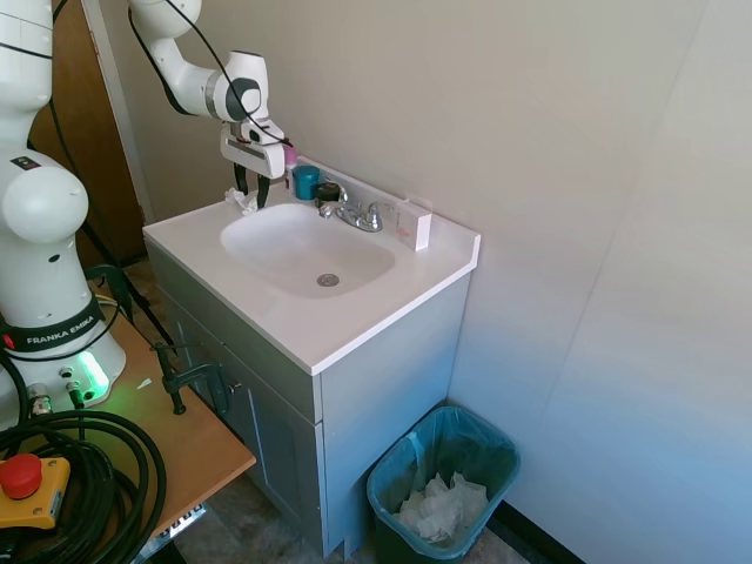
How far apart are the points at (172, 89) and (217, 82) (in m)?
0.10
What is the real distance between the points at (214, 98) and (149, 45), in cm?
13.6
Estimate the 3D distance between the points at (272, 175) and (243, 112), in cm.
15.8
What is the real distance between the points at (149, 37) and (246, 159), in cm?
34.1
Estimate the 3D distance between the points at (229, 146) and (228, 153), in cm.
2.0
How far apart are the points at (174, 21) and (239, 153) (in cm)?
38.8
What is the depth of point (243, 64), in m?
0.94
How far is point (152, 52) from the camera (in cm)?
83.1
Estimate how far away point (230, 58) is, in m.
0.94
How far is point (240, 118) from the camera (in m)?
0.94
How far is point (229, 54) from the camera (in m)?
0.95
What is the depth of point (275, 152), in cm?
103.2
